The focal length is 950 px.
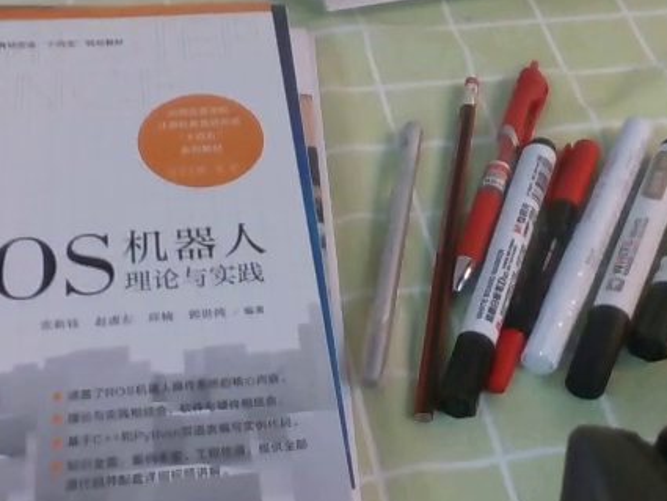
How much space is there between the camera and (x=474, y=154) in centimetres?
44.8

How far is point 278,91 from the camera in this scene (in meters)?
0.41

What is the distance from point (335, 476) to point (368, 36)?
259mm

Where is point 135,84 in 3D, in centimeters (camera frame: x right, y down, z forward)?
(-8.4, -7.0, 40.3)

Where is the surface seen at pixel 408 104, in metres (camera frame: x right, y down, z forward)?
(0.036, -0.070, 0.463)

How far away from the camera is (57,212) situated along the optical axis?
359 millimetres

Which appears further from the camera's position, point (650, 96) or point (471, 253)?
point (650, 96)

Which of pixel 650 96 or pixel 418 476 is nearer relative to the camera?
pixel 418 476

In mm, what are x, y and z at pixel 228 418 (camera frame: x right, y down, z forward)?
(-35, 56, 314)

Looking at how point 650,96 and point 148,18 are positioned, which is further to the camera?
point 650,96

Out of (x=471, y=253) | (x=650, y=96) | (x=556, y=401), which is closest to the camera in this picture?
(x=556, y=401)

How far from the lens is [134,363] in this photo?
0.32 m

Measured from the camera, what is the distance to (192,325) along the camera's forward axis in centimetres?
33.4

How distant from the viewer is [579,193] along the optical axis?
42.5 cm

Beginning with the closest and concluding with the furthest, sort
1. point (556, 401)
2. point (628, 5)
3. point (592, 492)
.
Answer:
point (592, 492) < point (556, 401) < point (628, 5)

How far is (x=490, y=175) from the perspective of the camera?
0.43m

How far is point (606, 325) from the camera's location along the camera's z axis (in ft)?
1.25

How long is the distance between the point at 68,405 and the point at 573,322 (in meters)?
0.20

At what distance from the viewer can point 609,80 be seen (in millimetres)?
487

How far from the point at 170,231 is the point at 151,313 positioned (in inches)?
1.47

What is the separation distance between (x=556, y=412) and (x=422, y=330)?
0.196 ft

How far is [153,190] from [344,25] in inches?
6.72

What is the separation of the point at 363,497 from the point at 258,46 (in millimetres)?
202
